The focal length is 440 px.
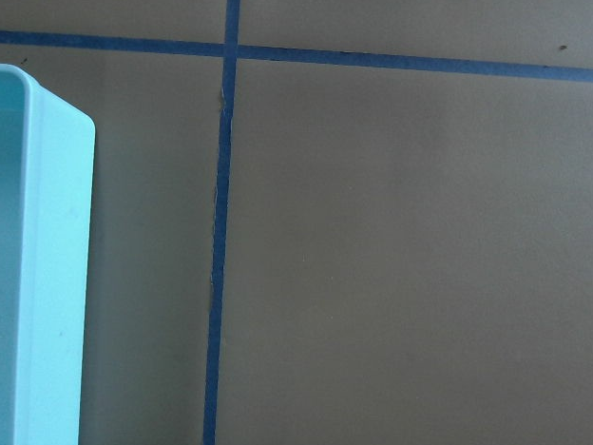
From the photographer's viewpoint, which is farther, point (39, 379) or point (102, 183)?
point (102, 183)

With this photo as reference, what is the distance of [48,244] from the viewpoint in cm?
27.3

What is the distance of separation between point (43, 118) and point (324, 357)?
10.34 inches

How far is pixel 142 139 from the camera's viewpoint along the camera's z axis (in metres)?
0.35

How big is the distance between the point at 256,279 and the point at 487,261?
0.620 ft

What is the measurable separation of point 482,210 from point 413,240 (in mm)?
60

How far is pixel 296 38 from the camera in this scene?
0.35 m

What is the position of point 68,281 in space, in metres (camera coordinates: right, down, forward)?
(-0.160, 0.042, 0.308)

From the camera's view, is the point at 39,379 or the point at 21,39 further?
the point at 21,39

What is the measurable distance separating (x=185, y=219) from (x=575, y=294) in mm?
324

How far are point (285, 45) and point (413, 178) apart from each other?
5.77 inches

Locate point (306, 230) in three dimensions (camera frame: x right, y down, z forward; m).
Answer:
(0.008, 0.007, 0.354)

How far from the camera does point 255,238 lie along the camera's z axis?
35.4cm

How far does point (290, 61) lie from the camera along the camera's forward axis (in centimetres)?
34.7

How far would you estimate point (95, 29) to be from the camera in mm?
343

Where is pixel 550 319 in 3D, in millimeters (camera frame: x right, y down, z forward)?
(209, 79, 361)

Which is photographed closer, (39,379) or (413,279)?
(39,379)

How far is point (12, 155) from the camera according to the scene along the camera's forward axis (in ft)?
1.13

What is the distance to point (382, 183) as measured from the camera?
353 millimetres

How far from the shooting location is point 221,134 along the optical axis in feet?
1.15

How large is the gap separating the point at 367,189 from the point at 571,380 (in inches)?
9.20
